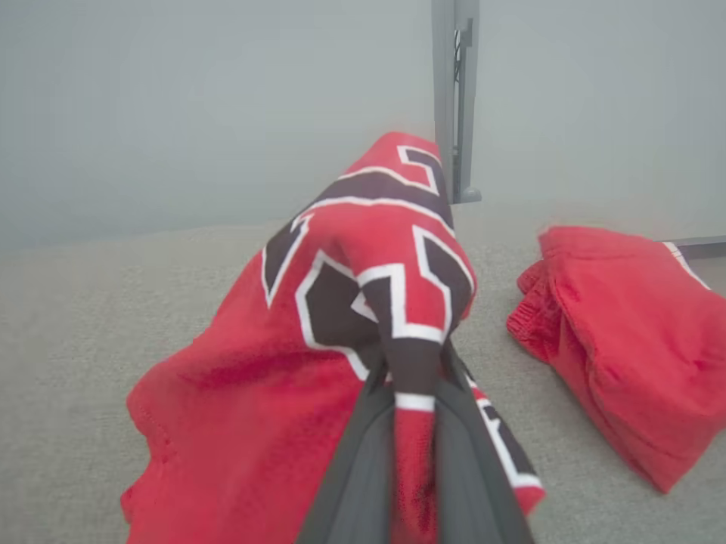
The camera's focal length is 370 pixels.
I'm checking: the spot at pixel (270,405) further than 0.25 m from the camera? No.
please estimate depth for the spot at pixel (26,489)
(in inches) Estimated at 8.8 in.
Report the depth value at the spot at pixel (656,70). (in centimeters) The spot at pixel (656,70) sits about 53.3 cm away.
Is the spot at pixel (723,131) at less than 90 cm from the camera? Yes.
